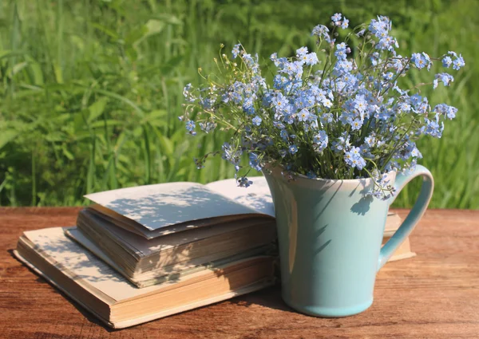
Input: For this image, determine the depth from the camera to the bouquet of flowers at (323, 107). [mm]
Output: Looks like 652 millimeters.
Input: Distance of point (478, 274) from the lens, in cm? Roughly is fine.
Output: I'd say 79 centimeters.
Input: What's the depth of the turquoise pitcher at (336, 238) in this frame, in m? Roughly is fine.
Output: It's roughly 0.68 meters from the lens.
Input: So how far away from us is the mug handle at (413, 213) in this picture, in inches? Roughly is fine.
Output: About 29 inches from the camera.
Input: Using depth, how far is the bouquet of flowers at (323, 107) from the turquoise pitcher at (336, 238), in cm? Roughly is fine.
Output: Best guess: 10 centimeters.
